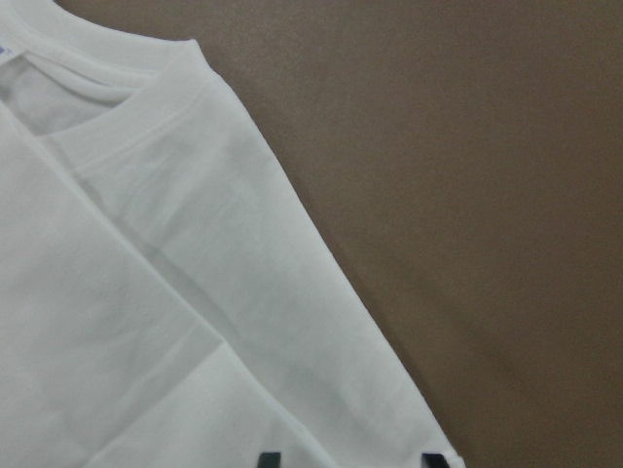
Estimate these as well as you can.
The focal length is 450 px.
**Question:** For pixel (88, 123) and pixel (104, 451), which is farther from the camera? Use a full sentence.
**Answer:** Between pixel (88, 123) and pixel (104, 451), the object deeper in the scene is pixel (88, 123).

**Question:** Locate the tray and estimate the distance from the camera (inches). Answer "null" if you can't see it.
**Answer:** null

**Question:** I'd like the distance from the camera to the cloth at (146, 292). Report lengths in inches. Use a full sentence. Answer "null" if you can't see it.
**Answer:** The camera sees the cloth at (146, 292) at a depth of 7.0 inches.

